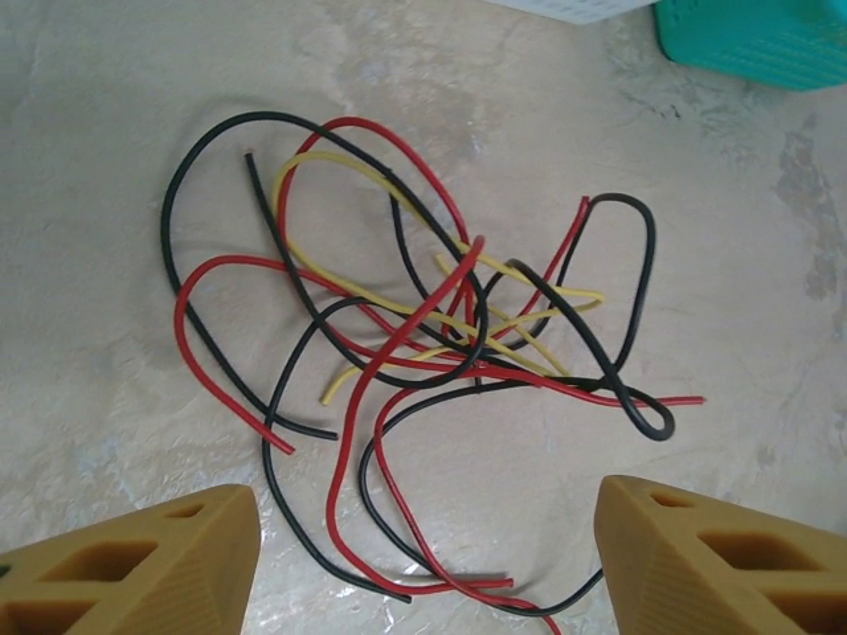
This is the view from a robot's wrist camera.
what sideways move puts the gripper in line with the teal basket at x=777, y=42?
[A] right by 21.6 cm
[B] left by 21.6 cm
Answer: [A] right by 21.6 cm
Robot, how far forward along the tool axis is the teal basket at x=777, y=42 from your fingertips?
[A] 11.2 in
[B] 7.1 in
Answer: [A] 11.2 in
